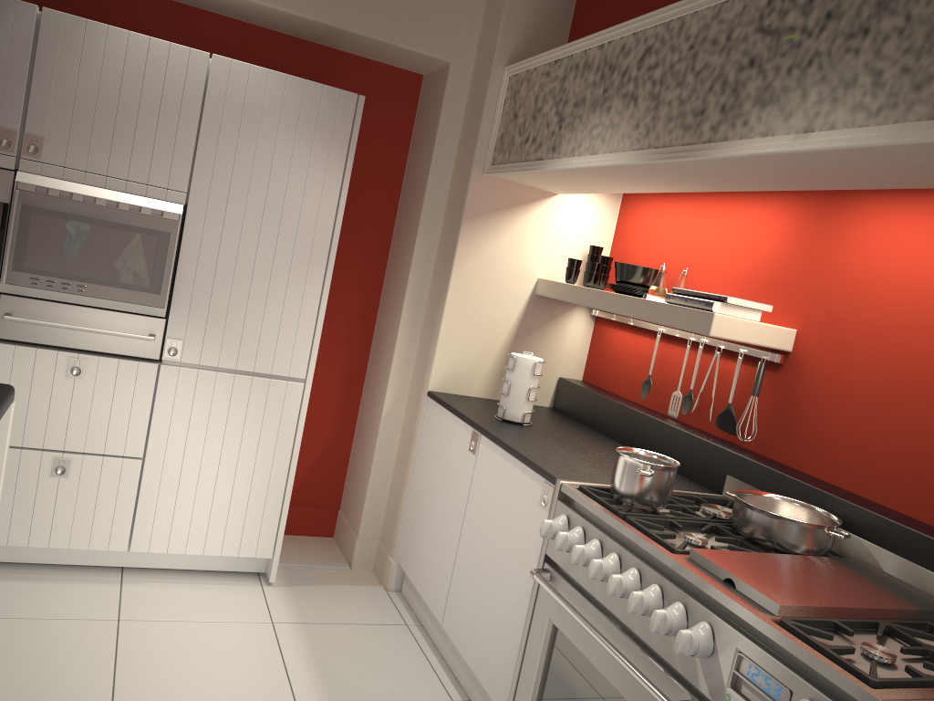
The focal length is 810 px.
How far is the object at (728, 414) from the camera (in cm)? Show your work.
Opposite edges: (741, 348), (733, 435)
Physical size ≈ 33.3 cm
Apparent size = √((741 − 733)² + (435 − 348)²) = 87 px
Distance from the camera = focal length × physical size ÷ apparent size = 810 × 33.3 ÷ 87 = 310.0 cm
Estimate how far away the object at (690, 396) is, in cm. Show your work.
Opposite edges: (705, 340), (684, 415)
Physical size ≈ 32.1 cm
Apparent size = √((705 − 684)² + (415 − 340)²) = 78 px
Distance from the camera = focal length × physical size ÷ apparent size = 810 × 32.1 ÷ 78 = 333.3 cm
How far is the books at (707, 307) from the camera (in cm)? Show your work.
Opposite edges: (665, 296), (761, 315)
Physical size ≈ 36.6 cm
Apparent size = √((761 − 665)² + (315 − 296)²) = 98 px
Distance from the camera = focal length × physical size ÷ apparent size = 810 × 36.6 ÷ 98 = 302.5 cm
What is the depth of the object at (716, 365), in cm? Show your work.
Opposite edges: (718, 346), (695, 410)
Physical size ≈ 26.9 cm
Apparent size = √((718 − 695)² + (410 − 346)²) = 68 px
Distance from the camera = focal length × physical size ÷ apparent size = 810 × 26.9 ÷ 68 = 320.4 cm
